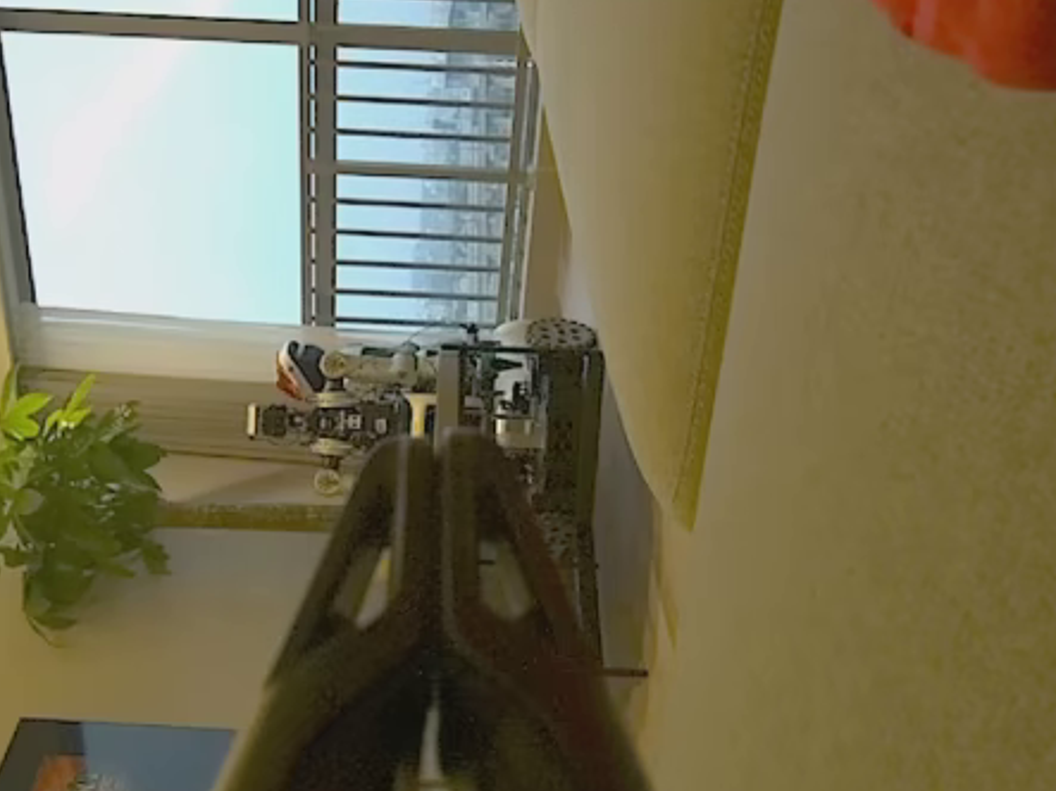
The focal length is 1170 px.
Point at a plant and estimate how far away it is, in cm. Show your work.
Pixel: (65, 503)
Edges: (56, 405), (70, 624)
Apparent span = sqrt((70 - 56)^2 + (624 - 405)^2) = 219 px
Real span: about 72.0 cm
Depth = focal length * real span / apparent span = 1170 * 72.0 / 219 = 384.7 cm
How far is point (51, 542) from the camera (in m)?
3.791
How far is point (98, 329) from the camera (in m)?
4.611
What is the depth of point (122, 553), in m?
3.915
